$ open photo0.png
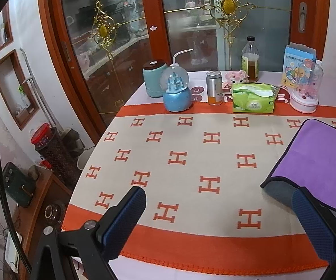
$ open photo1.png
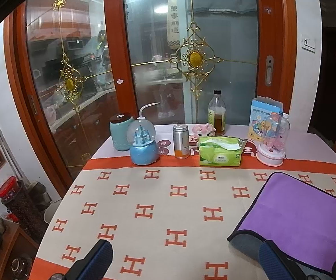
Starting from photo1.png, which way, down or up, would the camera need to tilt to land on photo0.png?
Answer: Down.
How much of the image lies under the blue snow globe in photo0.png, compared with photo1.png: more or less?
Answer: More.
